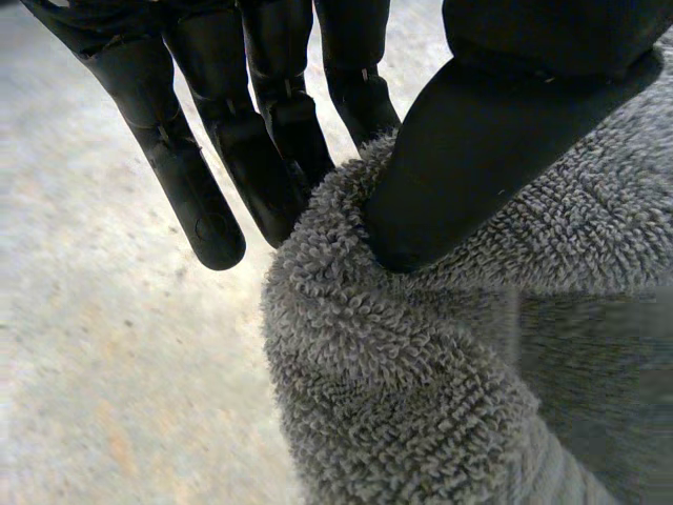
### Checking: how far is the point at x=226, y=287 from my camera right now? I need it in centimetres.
62.1 cm

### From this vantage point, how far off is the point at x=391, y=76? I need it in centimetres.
89.8 cm

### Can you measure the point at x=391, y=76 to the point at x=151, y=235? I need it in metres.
0.598 m

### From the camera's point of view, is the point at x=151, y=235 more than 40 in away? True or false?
False

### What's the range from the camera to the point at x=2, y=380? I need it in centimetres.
55.7 cm

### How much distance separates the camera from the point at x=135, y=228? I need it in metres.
0.674 m

